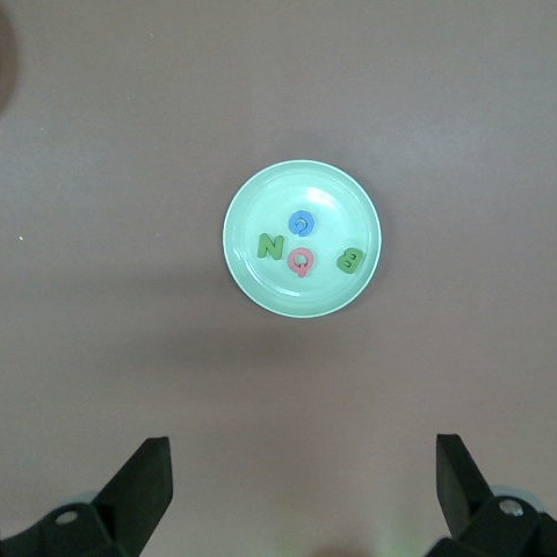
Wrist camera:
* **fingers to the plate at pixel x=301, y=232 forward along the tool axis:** 42.9 cm
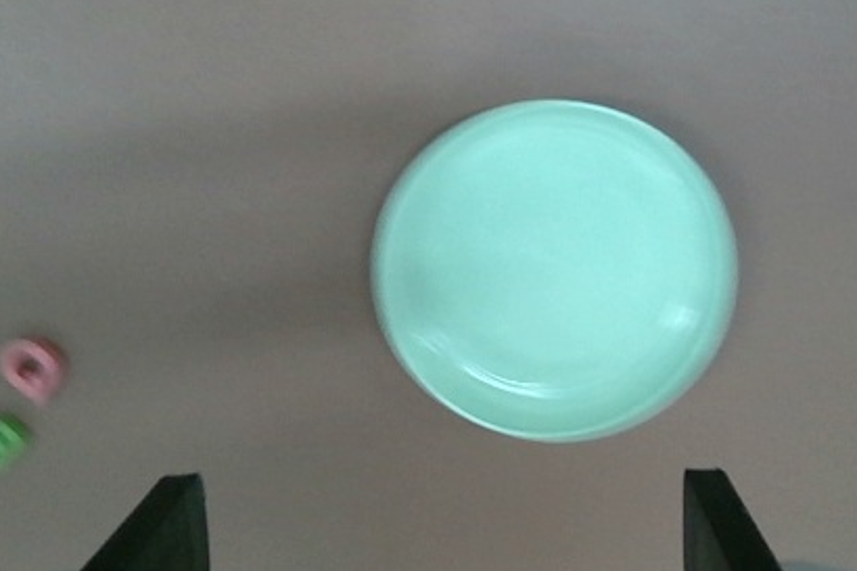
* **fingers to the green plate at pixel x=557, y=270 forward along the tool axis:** 31.1 cm
